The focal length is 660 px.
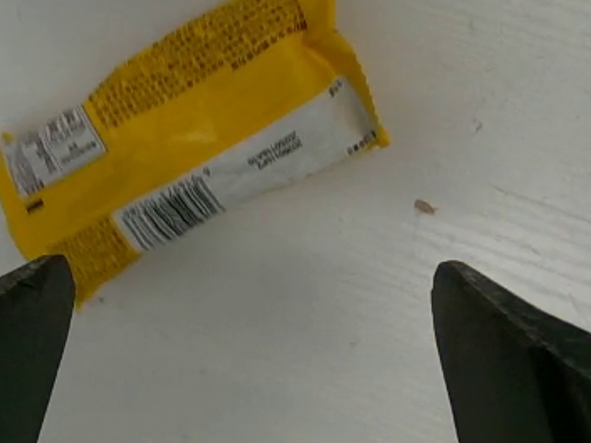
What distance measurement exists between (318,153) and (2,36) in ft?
0.369

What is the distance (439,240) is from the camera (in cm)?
21.4

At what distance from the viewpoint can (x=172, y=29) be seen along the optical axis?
0.668ft

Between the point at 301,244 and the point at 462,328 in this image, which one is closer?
the point at 462,328

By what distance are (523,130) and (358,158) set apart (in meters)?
0.050

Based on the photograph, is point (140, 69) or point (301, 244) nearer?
point (140, 69)

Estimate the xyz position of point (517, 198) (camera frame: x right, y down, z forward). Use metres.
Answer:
(0.069, -0.007, 0.206)

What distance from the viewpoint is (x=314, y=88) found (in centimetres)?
18.6

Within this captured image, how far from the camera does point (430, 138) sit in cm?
20.4

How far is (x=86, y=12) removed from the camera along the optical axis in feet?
0.674

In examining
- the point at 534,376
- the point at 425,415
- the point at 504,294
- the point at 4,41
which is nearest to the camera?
the point at 534,376

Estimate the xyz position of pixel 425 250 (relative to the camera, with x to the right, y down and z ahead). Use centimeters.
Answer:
(4.2, 0.9, 21.6)

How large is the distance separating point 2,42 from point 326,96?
0.363 ft

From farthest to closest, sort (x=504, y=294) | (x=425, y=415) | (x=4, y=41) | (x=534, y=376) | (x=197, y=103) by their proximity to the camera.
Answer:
(x=425, y=415) → (x=4, y=41) → (x=197, y=103) → (x=504, y=294) → (x=534, y=376)

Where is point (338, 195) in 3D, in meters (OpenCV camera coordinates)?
(0.014, -0.009, 0.213)

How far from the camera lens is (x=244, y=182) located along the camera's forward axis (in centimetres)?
19.2

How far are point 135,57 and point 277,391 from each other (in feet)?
0.414

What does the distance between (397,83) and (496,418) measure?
117 millimetres

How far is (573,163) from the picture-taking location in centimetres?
20.1

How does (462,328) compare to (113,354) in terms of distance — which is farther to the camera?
(113,354)

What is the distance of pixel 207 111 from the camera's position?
0.188 meters

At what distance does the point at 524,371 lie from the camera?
96mm
